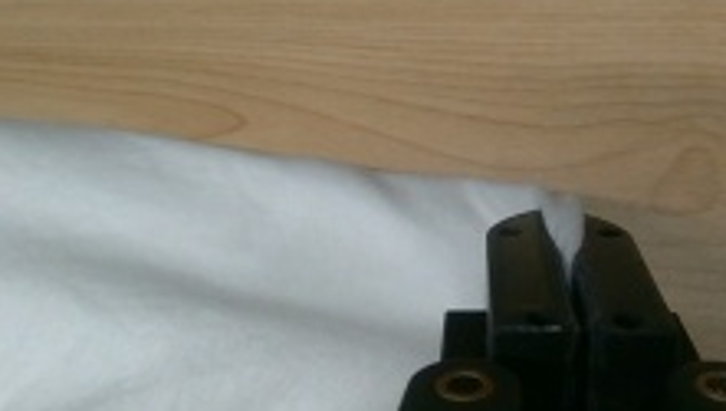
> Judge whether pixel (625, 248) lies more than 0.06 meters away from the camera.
yes
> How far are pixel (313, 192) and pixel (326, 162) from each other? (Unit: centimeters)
1.8 centimeters
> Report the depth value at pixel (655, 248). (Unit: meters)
0.120 meters
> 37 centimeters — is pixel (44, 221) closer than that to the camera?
yes
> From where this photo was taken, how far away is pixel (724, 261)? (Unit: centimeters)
11.3 centimeters
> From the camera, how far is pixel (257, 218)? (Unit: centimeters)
14.7 centimeters
